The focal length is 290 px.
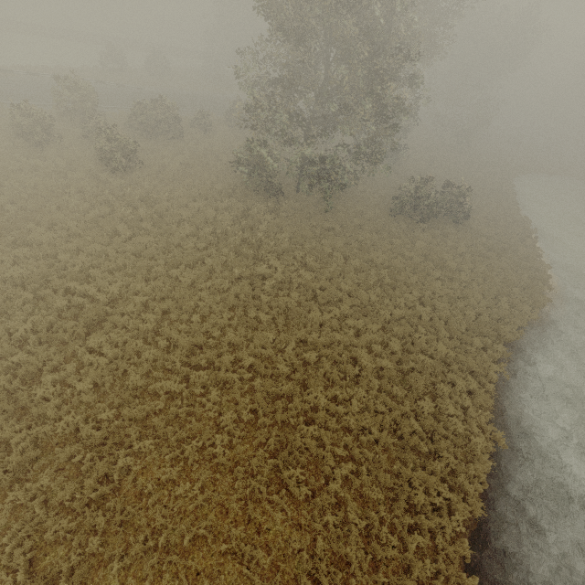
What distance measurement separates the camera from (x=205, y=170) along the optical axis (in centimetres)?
2361

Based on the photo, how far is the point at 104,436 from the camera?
9.19 meters

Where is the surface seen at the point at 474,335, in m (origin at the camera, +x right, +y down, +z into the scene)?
(9.81, 2.34, 15.73)

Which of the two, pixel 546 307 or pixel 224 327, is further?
pixel 546 307

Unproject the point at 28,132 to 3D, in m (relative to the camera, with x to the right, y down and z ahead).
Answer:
(-18.13, -10.97, 20.11)

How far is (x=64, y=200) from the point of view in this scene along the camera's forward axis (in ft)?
56.7

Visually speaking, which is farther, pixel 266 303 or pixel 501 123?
pixel 501 123

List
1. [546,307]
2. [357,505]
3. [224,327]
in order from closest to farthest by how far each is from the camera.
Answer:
1. [357,505]
2. [224,327]
3. [546,307]

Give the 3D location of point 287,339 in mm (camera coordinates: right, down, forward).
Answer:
(-227, 2122, 13188)

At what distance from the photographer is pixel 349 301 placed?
50.4 feet

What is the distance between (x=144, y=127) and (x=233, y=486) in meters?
27.9

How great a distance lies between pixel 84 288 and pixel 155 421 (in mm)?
7370

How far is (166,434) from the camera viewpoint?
31.9 ft

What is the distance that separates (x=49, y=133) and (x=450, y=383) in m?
30.4

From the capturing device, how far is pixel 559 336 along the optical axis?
58.9 feet

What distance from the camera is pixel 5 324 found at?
438 inches

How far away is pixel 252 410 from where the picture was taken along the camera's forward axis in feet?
35.6

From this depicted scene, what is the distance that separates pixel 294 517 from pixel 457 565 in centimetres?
502

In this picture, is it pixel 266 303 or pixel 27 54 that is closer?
pixel 266 303

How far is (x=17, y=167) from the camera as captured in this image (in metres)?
18.5

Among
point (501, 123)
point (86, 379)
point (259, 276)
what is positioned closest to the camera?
point (86, 379)
